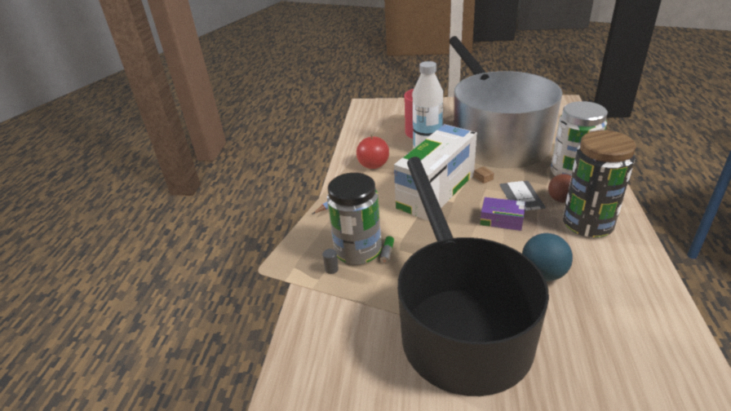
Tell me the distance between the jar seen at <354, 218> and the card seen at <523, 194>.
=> About 34.1 cm
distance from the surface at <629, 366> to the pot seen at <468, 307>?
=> About 19.7 cm
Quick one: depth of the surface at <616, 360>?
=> About 58.2 cm
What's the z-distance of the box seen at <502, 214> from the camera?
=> About 77.7 cm
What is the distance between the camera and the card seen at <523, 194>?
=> About 86.2 cm
